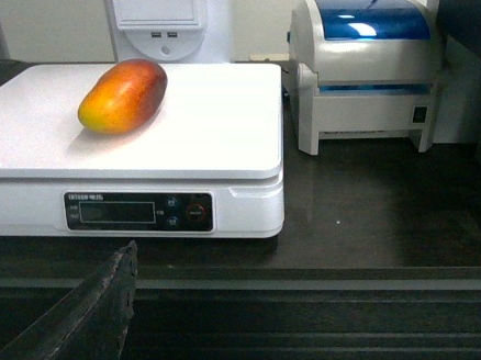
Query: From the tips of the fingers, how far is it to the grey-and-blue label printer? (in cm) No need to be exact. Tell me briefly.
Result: Approximately 44 centimeters.
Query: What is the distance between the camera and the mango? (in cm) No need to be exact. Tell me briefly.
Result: Close to 41 centimeters.
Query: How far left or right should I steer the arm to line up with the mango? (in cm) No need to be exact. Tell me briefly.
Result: 15 centimeters to the left.
